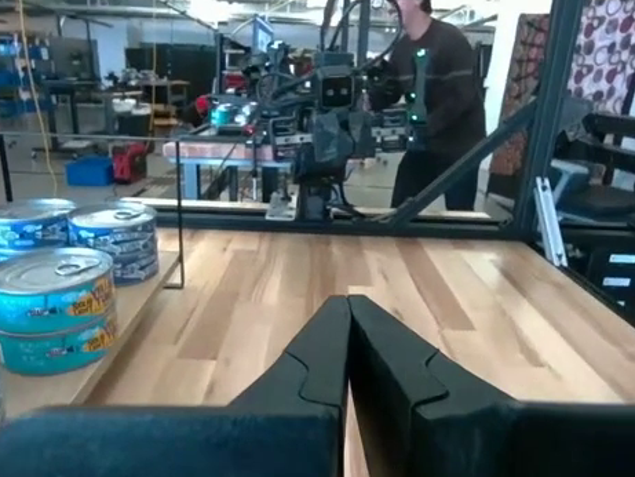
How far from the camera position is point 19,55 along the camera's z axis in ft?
13.371

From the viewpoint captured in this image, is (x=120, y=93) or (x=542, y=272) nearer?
(x=542, y=272)

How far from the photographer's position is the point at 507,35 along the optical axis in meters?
2.985

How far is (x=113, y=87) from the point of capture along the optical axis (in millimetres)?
4092

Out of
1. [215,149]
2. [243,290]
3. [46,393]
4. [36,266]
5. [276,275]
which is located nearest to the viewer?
[46,393]

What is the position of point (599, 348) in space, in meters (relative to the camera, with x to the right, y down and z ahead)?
(0.289, 0.112, 0.458)

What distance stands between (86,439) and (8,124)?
517.9 cm

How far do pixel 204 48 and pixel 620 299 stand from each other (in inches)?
159.07

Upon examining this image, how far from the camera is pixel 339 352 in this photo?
0.074 meters

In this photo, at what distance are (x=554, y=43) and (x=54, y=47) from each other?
178.16 inches

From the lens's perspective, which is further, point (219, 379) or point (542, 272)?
point (542, 272)

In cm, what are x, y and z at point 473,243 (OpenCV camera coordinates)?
(26.1, 0.8, 75.3)

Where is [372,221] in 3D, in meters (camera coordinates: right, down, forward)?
(0.093, -0.029, 0.762)

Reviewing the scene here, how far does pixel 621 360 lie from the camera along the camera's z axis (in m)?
0.437

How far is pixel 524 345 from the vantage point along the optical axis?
1.500 ft

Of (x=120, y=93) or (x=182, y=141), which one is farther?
(x=120, y=93)

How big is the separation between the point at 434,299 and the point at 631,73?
252.9 centimetres

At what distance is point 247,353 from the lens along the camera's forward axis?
42.0cm

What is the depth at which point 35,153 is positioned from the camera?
4188mm

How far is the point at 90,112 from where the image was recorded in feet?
13.585

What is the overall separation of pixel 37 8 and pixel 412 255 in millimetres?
4647

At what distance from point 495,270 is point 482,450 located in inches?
25.31

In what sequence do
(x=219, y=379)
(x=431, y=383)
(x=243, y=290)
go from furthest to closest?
(x=243, y=290) > (x=219, y=379) > (x=431, y=383)
